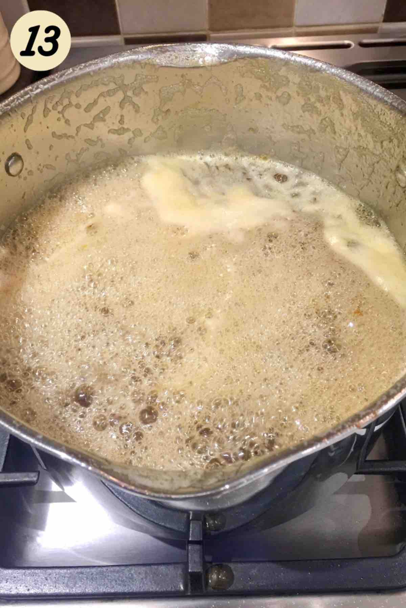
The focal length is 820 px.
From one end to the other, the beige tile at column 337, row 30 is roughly 0.098 m.
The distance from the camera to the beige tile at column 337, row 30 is 0.965 m.
